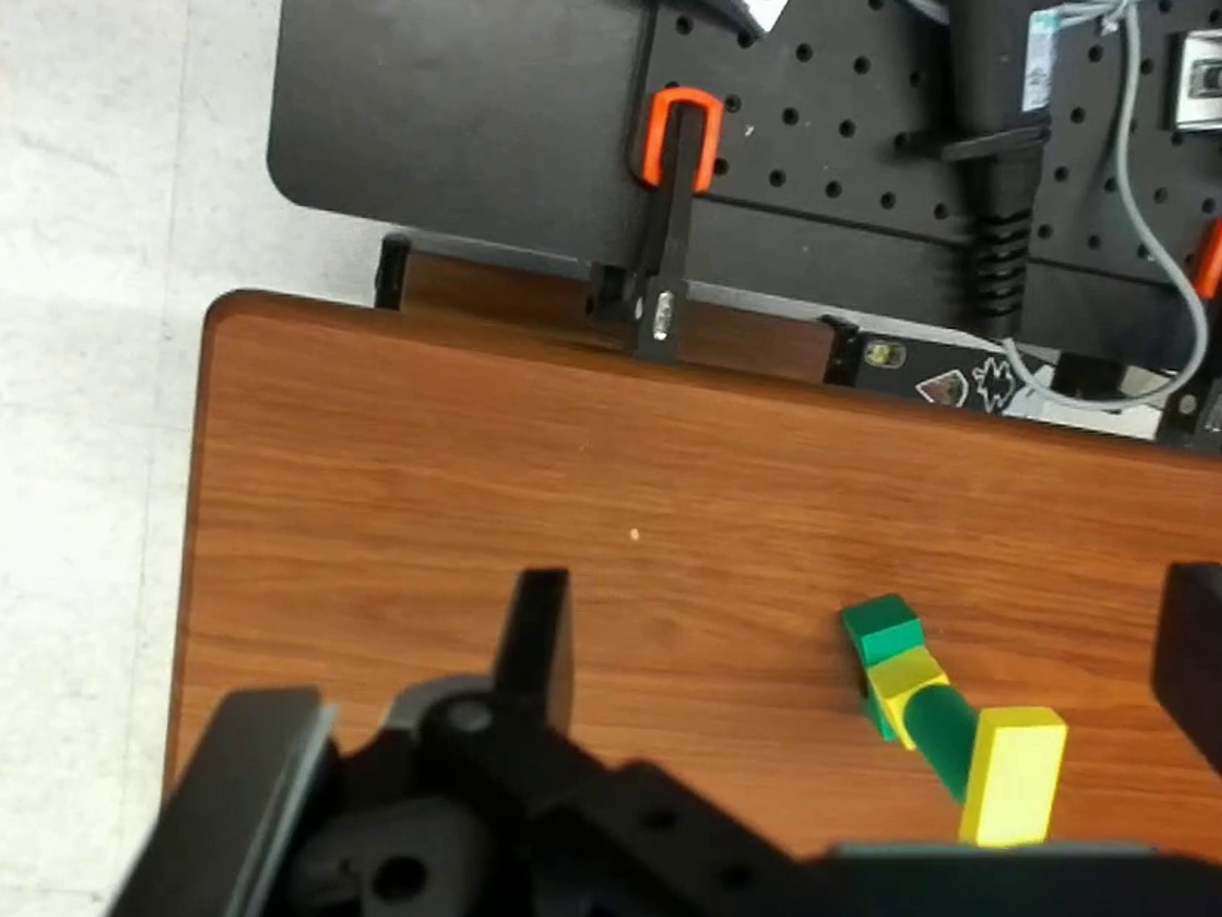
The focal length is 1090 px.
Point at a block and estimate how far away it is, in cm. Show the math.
Pixel: (1024, 729)
Endpoints: (970, 770), (1056, 784)
Size in pixels = sqrt((1056 - 970)^2 + (784 - 770)^2) = 87 px
True size: about 3.3 cm
Distance from the camera = focal length * true size / size in pixels = 1090 * 3.3 / 87 = 41.3 cm
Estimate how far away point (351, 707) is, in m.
0.51
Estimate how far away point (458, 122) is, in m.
0.44
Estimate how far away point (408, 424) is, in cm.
46.9
